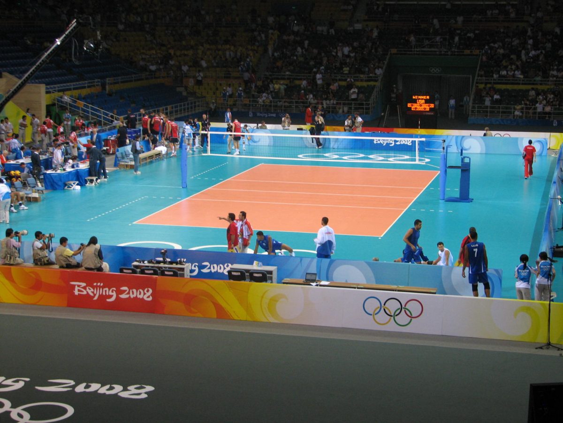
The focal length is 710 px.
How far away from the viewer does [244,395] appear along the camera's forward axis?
10.6 meters

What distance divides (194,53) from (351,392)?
42510mm

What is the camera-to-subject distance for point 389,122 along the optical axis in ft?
148

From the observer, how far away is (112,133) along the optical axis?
33.0 metres

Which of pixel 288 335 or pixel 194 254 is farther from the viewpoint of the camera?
pixel 194 254

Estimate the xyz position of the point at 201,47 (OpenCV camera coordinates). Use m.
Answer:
(-5.72, -11.66, 50.28)

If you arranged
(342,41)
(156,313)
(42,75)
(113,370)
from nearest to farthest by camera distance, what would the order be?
(113,370), (156,313), (42,75), (342,41)

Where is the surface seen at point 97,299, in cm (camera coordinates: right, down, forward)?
(-368, 175, 1416)

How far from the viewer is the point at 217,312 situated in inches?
541

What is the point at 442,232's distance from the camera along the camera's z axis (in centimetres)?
2005

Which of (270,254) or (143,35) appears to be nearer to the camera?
(270,254)

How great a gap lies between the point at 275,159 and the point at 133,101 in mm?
11128

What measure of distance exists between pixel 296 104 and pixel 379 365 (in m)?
36.4

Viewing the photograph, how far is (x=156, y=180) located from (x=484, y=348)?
58.2 feet

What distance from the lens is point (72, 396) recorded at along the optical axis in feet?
34.6

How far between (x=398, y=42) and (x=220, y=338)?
4057 cm

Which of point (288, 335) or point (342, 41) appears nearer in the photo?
point (288, 335)

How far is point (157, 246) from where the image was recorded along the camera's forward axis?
18312 millimetres

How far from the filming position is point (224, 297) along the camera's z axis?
44.8 ft

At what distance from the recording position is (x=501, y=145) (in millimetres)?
34938

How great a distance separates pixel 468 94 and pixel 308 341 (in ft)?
131

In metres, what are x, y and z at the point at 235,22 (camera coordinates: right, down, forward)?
(-3.44, -14.04, 52.69)

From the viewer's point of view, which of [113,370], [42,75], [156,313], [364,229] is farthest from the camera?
[42,75]
